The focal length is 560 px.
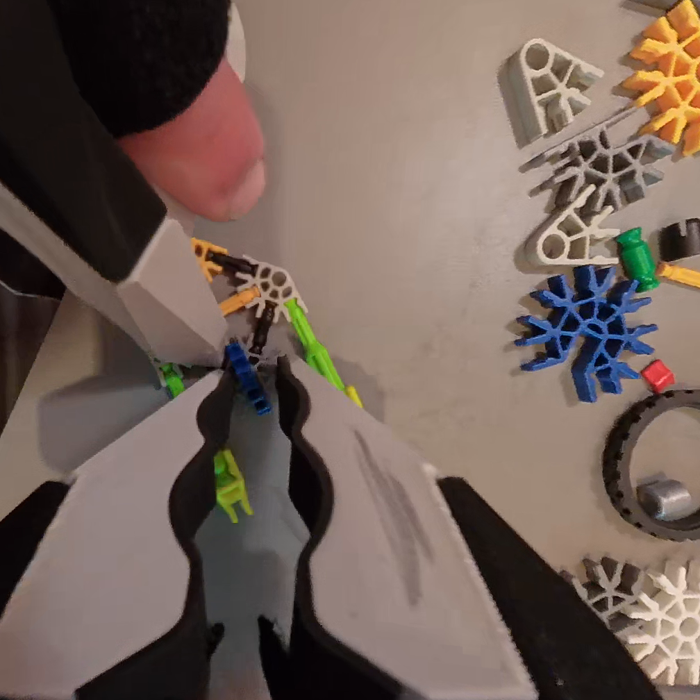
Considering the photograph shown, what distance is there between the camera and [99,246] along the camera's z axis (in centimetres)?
7.6

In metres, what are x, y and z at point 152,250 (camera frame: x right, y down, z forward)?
(-0.032, -0.016, 0.088)

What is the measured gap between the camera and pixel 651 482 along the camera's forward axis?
185 millimetres

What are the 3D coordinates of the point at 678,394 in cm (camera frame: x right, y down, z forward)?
(9.0, 1.5, 18.0)

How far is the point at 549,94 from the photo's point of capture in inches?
6.75

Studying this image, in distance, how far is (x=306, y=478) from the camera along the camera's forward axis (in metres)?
0.101

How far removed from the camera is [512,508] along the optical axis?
0.174 m

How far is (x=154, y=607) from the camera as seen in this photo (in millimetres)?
65

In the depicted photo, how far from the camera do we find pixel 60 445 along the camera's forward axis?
14.2cm

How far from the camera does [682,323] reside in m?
0.187

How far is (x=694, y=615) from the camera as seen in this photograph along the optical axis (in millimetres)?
181

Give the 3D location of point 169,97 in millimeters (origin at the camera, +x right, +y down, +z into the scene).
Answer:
(-25, -33, 77)
